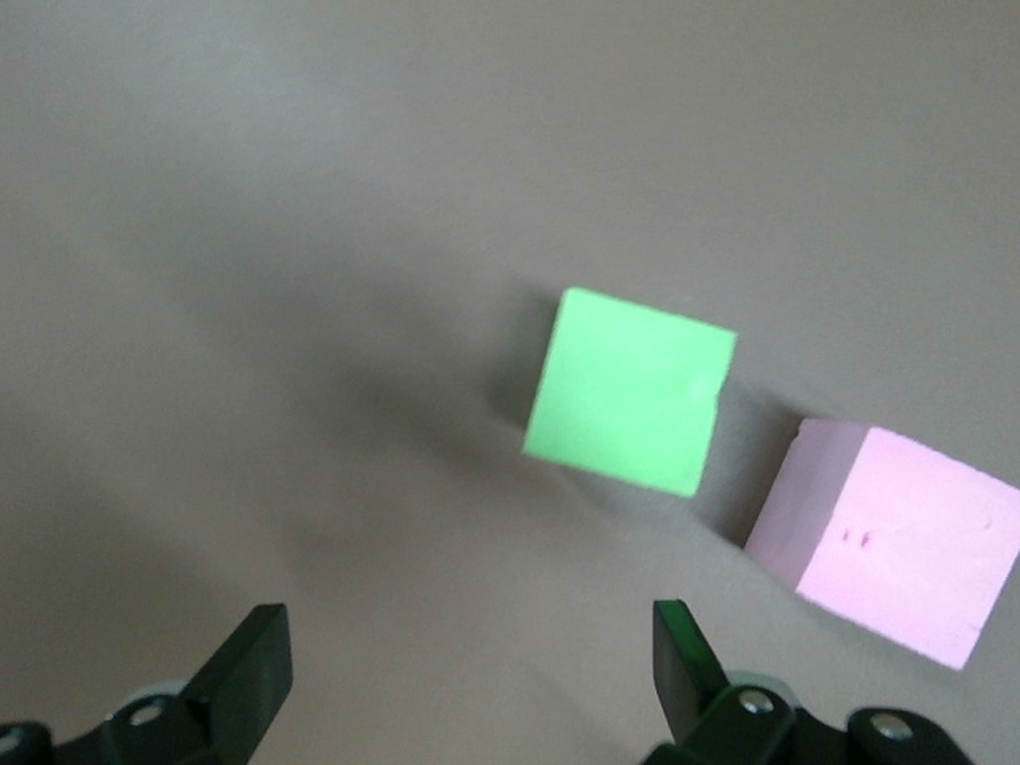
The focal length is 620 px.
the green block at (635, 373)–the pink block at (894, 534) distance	101 mm
